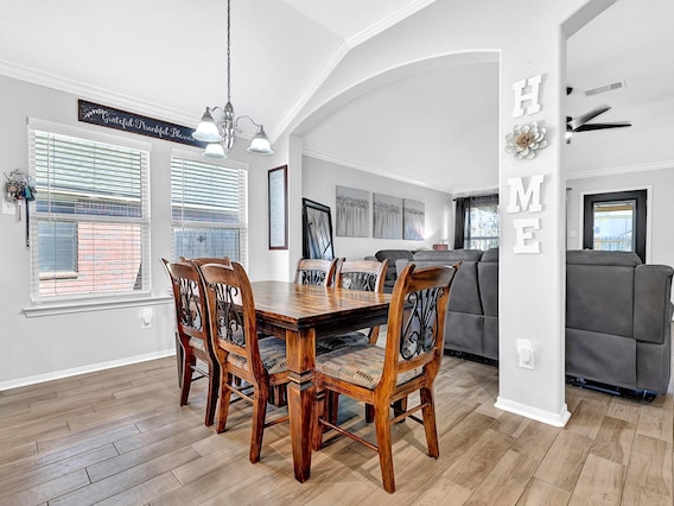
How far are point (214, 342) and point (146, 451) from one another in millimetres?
661

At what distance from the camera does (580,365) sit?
2.78m

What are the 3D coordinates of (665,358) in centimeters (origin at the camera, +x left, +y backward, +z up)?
(-216, -247, -69)

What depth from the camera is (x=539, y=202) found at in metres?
2.26

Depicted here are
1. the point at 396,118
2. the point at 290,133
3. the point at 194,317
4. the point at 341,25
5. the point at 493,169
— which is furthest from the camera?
the point at 493,169

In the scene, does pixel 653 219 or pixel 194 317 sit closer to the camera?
pixel 194 317

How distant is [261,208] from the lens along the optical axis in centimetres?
426

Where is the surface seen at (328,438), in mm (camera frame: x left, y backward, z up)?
(53, -2021, -1044)

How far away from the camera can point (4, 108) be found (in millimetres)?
2590

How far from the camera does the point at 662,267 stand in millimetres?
2461

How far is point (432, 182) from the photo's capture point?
726 centimetres

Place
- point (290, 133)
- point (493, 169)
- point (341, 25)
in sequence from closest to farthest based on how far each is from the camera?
point (341, 25) → point (290, 133) → point (493, 169)

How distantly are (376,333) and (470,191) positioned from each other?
6.17 m

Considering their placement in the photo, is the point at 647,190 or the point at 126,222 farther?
the point at 647,190

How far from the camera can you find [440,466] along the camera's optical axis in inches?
70.5

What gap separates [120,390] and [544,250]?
3.11 m

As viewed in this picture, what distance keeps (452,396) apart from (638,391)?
51.7 inches

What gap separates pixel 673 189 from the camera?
563 cm

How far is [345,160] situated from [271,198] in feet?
5.29

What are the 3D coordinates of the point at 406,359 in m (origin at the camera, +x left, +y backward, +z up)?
(-0.31, -1.63, -0.48)

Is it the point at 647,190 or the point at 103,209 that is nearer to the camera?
the point at 103,209

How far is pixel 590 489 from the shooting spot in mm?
1639

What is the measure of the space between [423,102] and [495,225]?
395 cm
